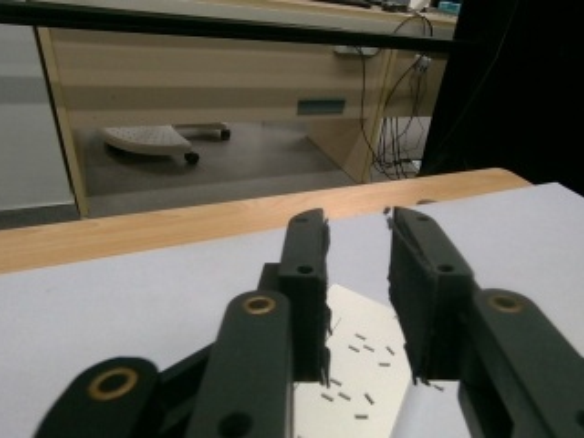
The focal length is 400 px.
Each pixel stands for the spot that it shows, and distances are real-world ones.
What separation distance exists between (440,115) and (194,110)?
36.13 inches

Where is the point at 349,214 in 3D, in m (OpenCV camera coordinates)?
(0.075, -0.006, 0.512)

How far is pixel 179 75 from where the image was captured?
51.95 inches

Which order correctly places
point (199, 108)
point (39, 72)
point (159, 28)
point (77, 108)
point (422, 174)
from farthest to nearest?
point (422, 174) > point (199, 108) > point (77, 108) > point (39, 72) > point (159, 28)

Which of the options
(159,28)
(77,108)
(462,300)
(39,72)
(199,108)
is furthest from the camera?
(199,108)

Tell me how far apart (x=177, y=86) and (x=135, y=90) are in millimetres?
130

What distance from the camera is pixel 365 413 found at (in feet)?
0.782

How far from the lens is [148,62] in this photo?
1261mm

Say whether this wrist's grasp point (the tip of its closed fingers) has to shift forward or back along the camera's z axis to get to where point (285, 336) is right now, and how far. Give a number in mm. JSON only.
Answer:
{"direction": "back", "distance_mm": 51}

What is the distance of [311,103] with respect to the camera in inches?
61.80

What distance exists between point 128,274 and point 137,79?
1.100 meters

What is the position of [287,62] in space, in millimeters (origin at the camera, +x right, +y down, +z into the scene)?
(-14, -565, 1436)

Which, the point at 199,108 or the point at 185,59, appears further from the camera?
the point at 199,108

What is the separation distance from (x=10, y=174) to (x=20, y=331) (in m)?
1.199

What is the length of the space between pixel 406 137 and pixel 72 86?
1381mm

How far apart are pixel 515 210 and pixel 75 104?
1251mm

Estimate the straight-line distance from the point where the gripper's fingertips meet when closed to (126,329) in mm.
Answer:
248

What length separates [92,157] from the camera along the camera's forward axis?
182.4 cm

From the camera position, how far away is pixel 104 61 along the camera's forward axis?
3.978 feet

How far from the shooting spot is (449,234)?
462mm

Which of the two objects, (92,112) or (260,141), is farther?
(260,141)

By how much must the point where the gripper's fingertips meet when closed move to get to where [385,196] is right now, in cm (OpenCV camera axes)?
(11.9, -4.0, 45.1)

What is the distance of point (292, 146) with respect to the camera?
218.9 centimetres

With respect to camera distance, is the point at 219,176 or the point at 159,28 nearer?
the point at 159,28

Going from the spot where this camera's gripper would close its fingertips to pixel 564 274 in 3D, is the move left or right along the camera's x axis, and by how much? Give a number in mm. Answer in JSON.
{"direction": "right", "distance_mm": 285}

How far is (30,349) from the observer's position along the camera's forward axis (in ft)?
0.924

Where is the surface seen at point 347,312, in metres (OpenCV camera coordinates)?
(0.044, 0.073, 0.306)
